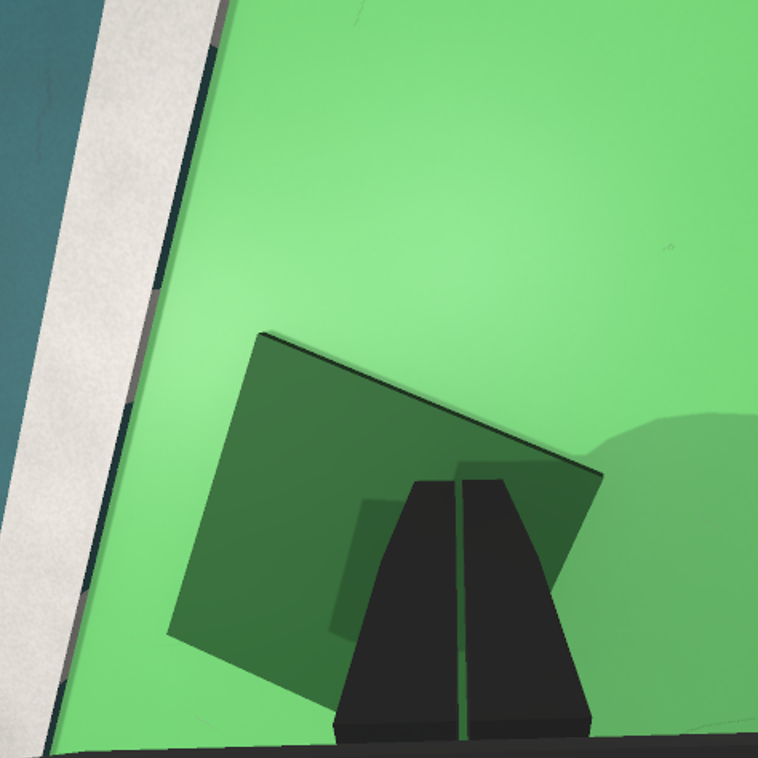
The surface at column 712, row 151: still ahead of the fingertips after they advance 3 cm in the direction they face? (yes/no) No.
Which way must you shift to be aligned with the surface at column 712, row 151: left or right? Looks like right.
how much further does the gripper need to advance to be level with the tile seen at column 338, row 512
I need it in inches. 0.2 in in the pointing direction.
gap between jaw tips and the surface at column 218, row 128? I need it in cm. Around 7.0 cm to the surface at column 218, row 128.
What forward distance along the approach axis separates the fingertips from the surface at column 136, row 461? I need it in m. It's 0.017 m.
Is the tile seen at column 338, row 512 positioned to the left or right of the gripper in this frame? Hmm, left.
